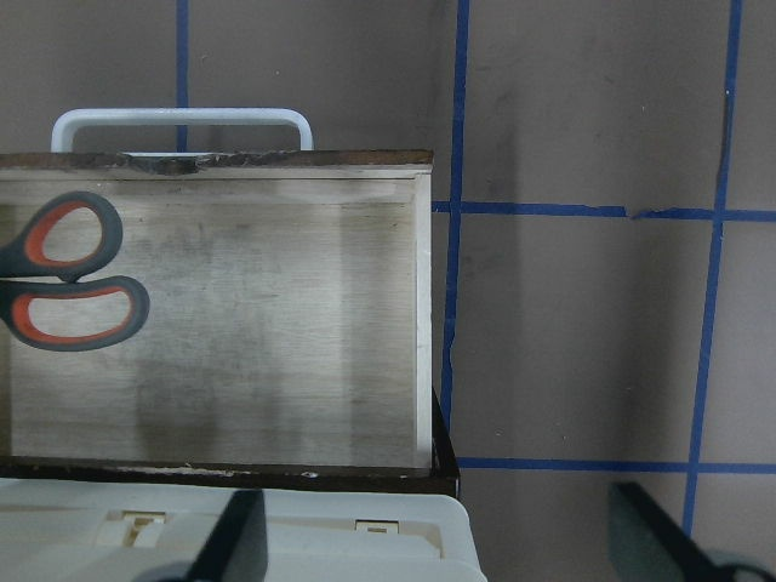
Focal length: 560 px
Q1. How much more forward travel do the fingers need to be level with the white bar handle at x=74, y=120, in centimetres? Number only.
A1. 22.2

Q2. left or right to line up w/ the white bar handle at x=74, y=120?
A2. left

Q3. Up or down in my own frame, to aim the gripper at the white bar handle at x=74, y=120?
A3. up

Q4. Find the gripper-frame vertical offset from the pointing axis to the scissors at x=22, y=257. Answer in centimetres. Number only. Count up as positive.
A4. 6.4

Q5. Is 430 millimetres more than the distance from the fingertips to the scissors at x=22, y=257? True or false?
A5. true

